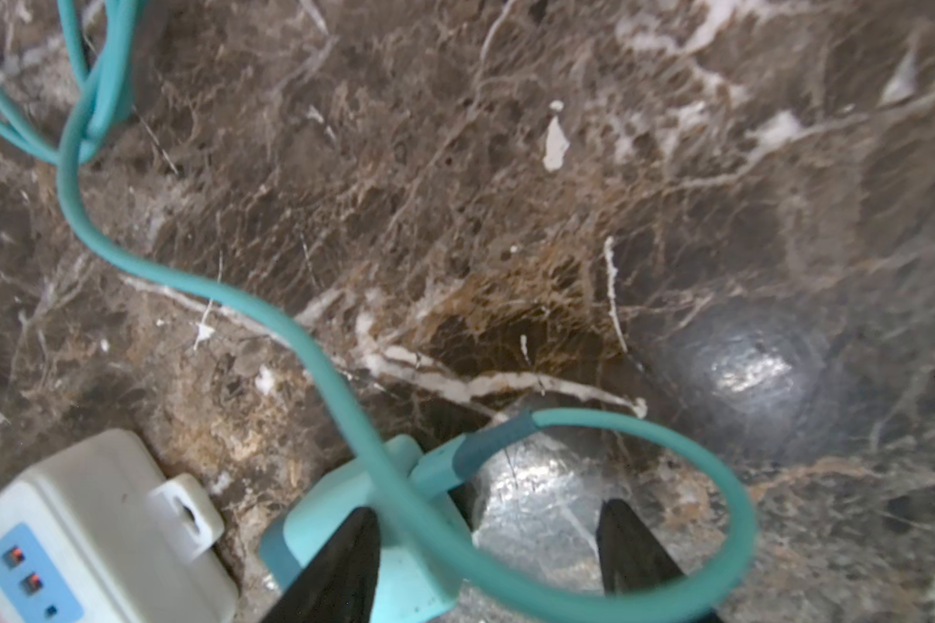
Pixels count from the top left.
> From the tips of the fingers, how far is it to the white power strip (mm)? Leave out the unit.
129
